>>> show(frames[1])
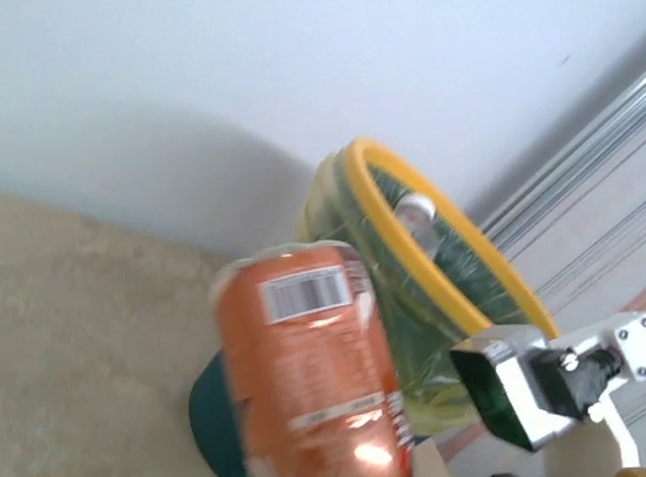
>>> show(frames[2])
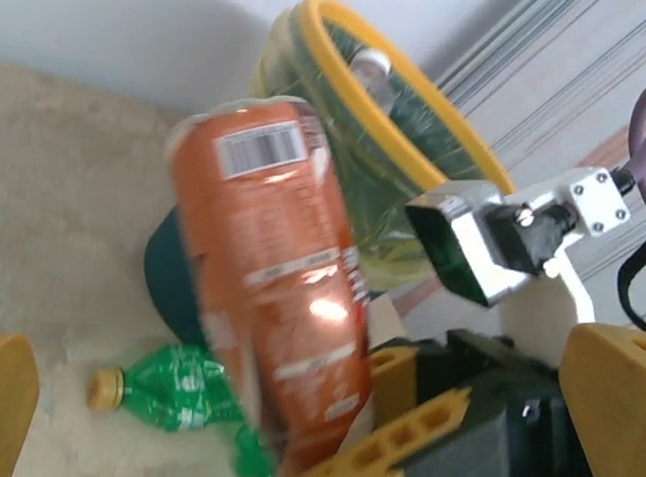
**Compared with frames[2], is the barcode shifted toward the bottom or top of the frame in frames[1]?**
bottom

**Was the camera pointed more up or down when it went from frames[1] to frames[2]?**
down

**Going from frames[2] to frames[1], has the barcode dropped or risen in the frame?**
dropped

